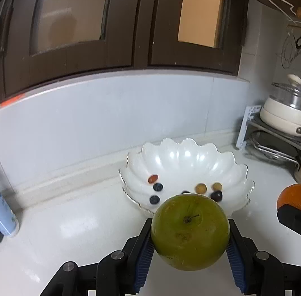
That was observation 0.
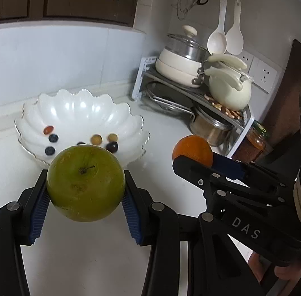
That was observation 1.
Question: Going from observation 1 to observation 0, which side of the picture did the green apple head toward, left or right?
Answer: right

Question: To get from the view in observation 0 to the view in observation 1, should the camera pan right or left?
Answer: right

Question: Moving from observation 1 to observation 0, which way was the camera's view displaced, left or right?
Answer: left

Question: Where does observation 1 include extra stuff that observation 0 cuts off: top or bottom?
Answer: bottom

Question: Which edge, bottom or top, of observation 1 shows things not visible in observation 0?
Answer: bottom

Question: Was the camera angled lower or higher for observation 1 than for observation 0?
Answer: lower

